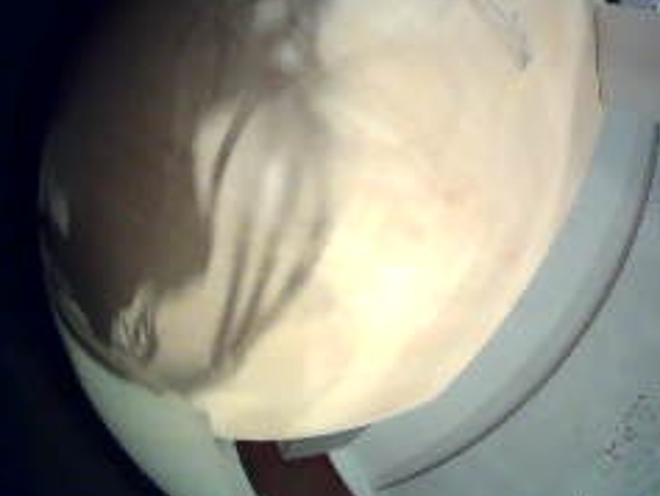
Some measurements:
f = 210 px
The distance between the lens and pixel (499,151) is 7.5 centimetres.
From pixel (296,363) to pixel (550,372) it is 77.2 centimetres.
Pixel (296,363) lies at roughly 11.2 centimetres from the camera.
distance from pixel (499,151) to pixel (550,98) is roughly 7.2 centimetres
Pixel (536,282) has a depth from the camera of 44.7 centimetres.
